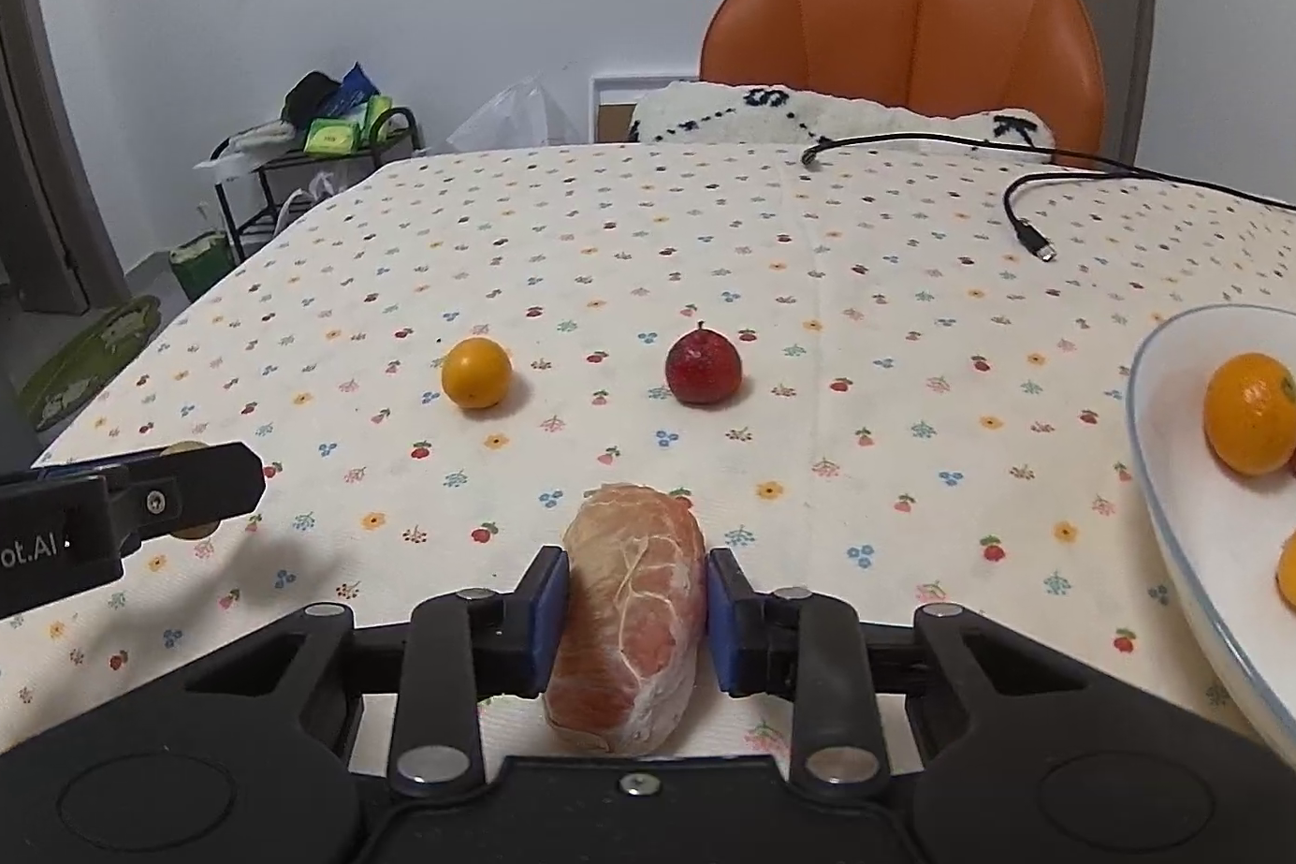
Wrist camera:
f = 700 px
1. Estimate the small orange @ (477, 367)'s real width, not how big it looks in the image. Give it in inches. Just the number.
1.0
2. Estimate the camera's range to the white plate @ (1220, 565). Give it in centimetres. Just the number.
14.3
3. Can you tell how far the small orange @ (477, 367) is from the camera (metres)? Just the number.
0.229
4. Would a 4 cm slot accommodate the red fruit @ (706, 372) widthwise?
yep
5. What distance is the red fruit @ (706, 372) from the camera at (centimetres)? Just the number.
22.3
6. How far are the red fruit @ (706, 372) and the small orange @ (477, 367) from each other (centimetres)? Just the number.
7.5
